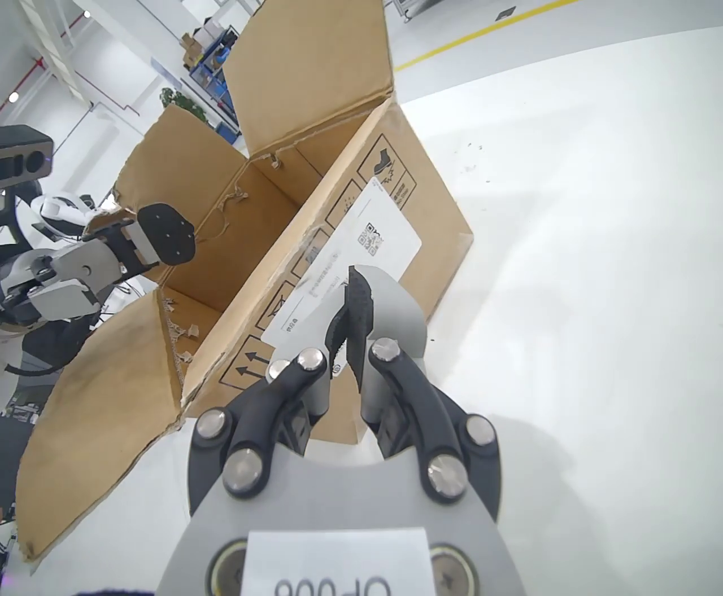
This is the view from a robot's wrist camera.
Camera-to-point <378, 236> range? (Unit: cm) No need to be exact. Reply in plain English.
It's about 19 centimetres away.
Work out how far point <67, 91> is from the camera's viewpoint. (Unit: cm) No need to be exact. Reply in plain English.
It's about 529 centimetres away.
Pick the nearer of point <560, 118> and point <273, 429>. Reply in plain English.
Point <273, 429> is the nearer one.
what is distance of point <513, 343> to the camera
(Unit: cm) No need to be exact. Reply in plain English.
That's 21 centimetres.
Tell me whether point <137, 5> is closer to the camera than point <375, 280>.
No
what is distance between point <378, 236> and point <67, 91>
(Unit: cm) No need to be exact. Reply in plain English.
Around 914 centimetres.
